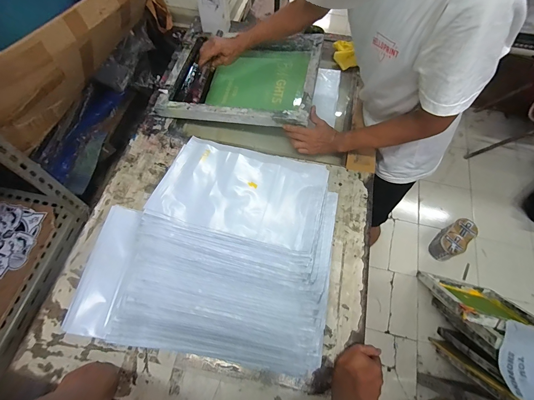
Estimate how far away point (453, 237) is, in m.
1.404
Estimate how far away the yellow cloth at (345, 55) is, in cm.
95.8
